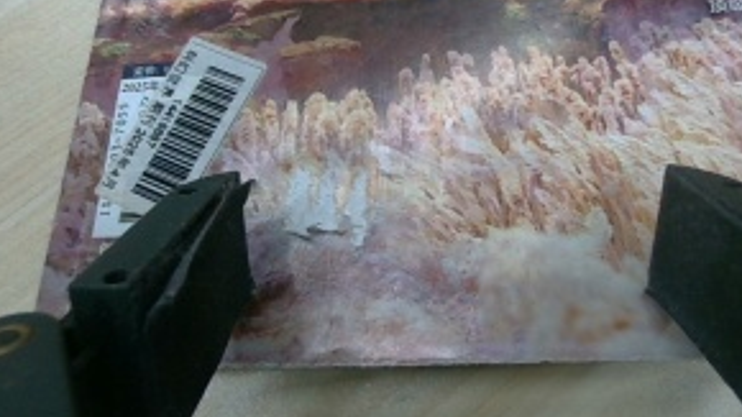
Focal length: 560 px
Depth reading at the magazine? In mm, please. No need to be exact.
115 mm

How far away does the white barcode sticker at <165, 157> sit from the point where this was shot? In mm, please. No need to be exact.
121 mm

The magazine at <520, 26> to the white barcode sticker at <165, 157>, how far? In mm, please. No need to be exact.
81 mm

